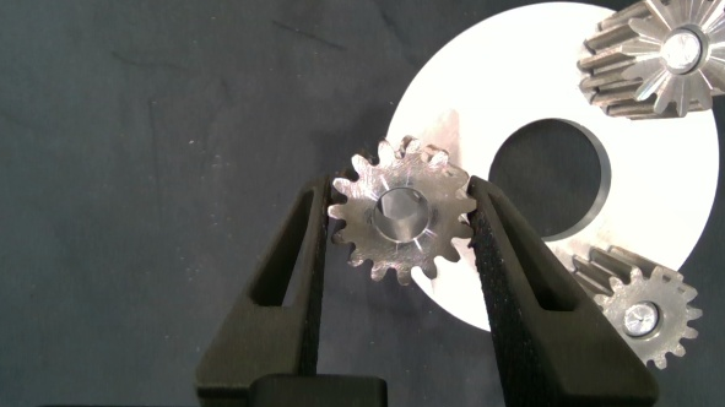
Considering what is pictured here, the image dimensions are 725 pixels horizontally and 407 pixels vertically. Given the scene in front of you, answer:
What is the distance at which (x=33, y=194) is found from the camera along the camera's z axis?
0.563ft

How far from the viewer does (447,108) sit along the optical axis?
0.159m

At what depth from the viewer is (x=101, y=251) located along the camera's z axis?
0.175 m

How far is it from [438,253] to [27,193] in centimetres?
17.8

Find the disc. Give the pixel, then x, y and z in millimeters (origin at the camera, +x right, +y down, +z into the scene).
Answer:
(659,190), at (124, -5, 164)

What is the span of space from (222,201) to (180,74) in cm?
5.5

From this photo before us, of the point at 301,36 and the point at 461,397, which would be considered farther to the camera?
the point at 461,397

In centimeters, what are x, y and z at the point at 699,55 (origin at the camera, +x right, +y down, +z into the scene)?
(11.4, -5.0, 13.2)

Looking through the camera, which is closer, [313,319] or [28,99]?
[313,319]

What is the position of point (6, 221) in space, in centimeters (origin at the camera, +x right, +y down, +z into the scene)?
(-15.6, 0.8, 17.4)

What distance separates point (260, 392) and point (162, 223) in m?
0.135

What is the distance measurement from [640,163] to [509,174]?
53 mm

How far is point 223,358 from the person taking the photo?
68 mm

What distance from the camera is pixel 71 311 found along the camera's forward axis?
180mm

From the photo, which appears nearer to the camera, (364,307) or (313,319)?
(313,319)

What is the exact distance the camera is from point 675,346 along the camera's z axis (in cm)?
15.1

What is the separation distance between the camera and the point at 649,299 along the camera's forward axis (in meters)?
0.147

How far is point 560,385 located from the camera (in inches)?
2.51
